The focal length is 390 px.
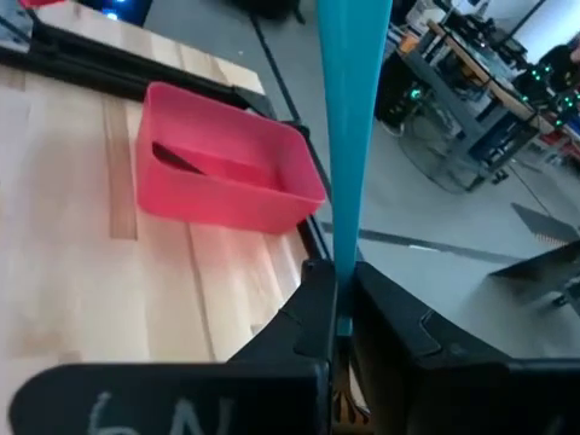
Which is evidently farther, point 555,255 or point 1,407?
point 555,255

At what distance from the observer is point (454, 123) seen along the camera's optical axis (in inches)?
136.99

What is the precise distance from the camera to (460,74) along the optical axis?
10.942 ft

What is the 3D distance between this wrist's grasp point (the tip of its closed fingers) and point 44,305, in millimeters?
250

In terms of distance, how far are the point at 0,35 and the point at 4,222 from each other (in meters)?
0.212

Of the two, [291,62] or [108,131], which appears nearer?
[108,131]

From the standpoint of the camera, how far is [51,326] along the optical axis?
0.877 feet

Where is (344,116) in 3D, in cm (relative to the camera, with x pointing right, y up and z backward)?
(1.2, 2.2, -8.4)

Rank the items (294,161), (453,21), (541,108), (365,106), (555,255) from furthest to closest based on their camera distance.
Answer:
(453,21), (541,108), (555,255), (294,161), (365,106)

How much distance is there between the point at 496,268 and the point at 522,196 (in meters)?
1.916

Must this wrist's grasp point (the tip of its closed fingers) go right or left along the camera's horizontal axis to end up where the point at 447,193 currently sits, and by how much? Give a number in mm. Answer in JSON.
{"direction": "right", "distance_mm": 1262}

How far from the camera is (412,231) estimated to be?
7.876 ft

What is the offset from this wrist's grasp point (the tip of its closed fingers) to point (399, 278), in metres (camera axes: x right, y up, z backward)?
(0.550, -0.297, -1.889)

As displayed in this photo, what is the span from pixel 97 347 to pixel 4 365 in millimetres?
50

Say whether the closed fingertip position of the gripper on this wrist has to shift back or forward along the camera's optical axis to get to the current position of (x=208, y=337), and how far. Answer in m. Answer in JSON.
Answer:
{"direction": "forward", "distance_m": 0.211}

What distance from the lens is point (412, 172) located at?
3.018m

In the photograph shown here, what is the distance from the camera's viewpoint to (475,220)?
3.027m

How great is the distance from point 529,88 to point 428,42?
3.039 ft

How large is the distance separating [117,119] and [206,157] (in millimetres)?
101

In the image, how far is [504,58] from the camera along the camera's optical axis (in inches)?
126.43

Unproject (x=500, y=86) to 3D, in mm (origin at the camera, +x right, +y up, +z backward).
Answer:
(1538, 955, -2740)

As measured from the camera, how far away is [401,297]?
0.266ft

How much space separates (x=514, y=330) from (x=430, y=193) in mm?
1124

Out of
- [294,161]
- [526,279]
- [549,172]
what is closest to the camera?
[294,161]

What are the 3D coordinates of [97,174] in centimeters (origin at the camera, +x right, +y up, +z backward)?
(-17.7, 4.0, -37.1)

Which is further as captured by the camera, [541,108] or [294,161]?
[541,108]

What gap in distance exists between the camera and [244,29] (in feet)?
10.355
